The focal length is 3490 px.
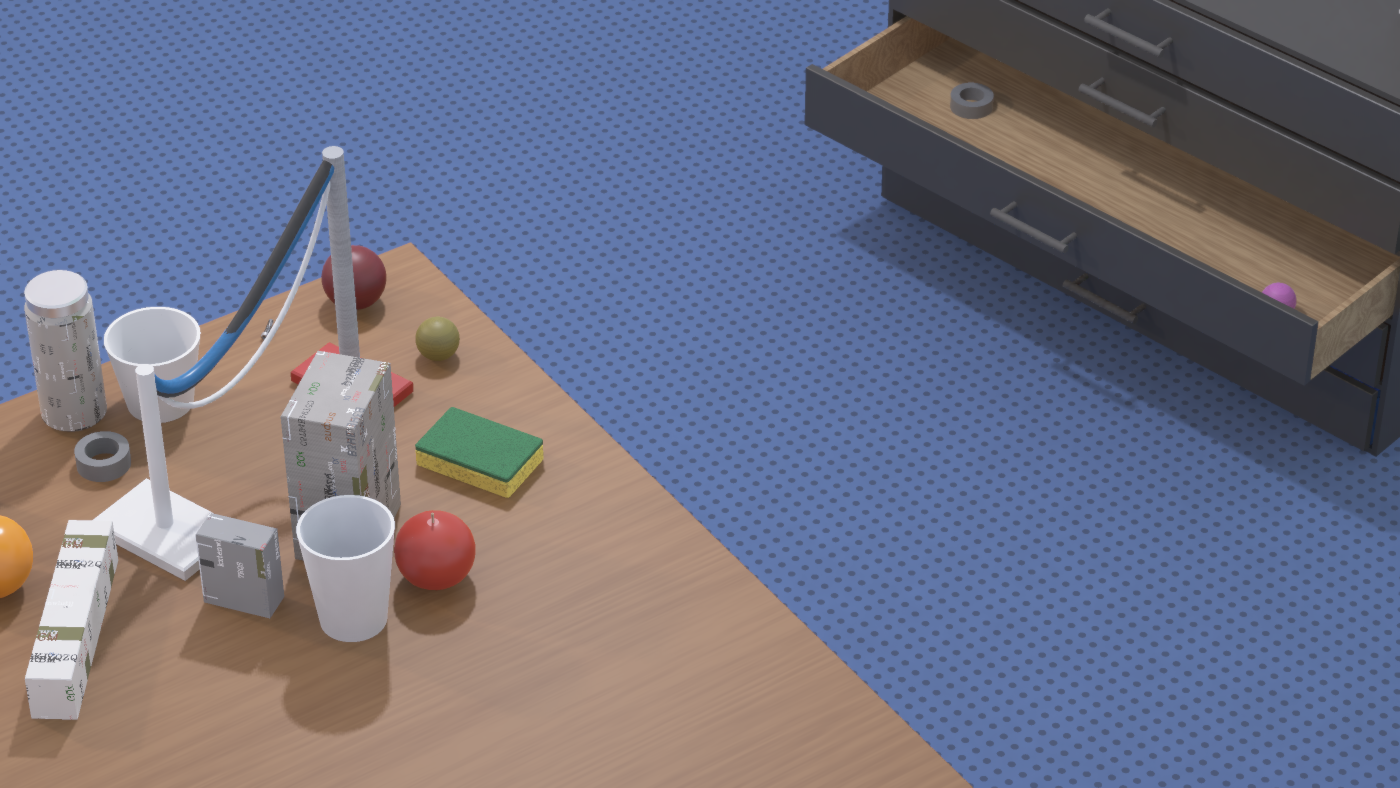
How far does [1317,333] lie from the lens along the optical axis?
4021mm

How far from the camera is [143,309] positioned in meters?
3.30

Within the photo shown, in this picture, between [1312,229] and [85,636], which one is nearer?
[85,636]

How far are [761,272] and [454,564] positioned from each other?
1.55m

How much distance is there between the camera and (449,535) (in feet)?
10.11

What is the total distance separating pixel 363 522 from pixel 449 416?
0.23 m

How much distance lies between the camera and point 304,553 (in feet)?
9.87

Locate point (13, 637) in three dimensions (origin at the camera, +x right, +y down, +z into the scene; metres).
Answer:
(-0.605, 0.214, 3.071)

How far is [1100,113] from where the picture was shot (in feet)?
14.69

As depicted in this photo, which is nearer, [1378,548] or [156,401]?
[156,401]

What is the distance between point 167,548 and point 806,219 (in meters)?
1.68

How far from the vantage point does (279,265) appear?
10.341 feet

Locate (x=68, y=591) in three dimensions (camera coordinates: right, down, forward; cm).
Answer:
(-55.2, 17.3, 304.6)

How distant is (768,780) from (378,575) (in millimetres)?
386

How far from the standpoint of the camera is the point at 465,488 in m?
3.23

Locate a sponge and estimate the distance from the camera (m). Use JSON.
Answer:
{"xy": [479, 452], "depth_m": 3.226}

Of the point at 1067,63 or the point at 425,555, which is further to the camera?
the point at 1067,63

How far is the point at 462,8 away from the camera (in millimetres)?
5056
